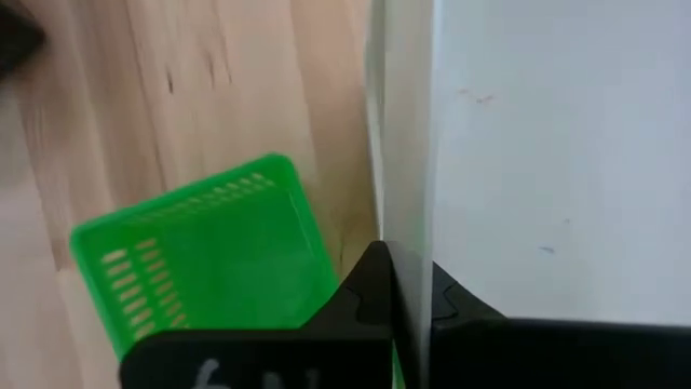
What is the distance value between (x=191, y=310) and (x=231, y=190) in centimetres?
9.6

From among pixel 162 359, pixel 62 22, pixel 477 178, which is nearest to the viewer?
pixel 162 359

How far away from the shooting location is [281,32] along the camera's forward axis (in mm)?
231

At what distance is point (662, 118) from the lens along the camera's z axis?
0.162m

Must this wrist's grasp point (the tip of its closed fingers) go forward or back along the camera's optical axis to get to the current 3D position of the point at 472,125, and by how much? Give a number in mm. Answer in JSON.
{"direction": "forward", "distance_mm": 52}

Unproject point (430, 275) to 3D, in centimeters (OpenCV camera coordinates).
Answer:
(1.8, 1.7, 7.5)

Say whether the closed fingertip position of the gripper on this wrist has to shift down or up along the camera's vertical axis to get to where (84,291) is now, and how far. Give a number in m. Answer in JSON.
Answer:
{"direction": "down", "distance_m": 0.045}

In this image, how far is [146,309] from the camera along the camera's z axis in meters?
0.201

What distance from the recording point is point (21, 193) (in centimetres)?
22.3

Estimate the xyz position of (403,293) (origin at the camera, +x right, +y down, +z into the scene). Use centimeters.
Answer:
(1.2, 2.2, 7.8)

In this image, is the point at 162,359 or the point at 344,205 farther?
the point at 344,205

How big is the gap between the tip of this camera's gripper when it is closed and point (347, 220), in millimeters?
131

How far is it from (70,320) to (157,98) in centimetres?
15.8

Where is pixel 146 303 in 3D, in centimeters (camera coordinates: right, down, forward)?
(-11.9, 6.3, 20.3)

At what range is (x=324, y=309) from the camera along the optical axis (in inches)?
2.49

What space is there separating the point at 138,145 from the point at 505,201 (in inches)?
8.83

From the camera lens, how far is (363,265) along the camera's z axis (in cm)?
8.4

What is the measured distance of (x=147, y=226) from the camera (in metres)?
0.210

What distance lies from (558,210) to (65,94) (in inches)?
11.70

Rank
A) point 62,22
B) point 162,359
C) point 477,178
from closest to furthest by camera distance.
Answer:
point 162,359, point 477,178, point 62,22

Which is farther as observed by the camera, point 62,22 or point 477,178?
point 62,22

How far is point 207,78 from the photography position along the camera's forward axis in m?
0.229

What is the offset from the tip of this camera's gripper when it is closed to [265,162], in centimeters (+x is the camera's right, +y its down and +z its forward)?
(-5.3, -3.5, 6.7)

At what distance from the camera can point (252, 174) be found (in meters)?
0.183

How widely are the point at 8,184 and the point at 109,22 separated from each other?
0.123 meters

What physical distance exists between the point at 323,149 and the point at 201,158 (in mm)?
81

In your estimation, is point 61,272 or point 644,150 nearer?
point 644,150
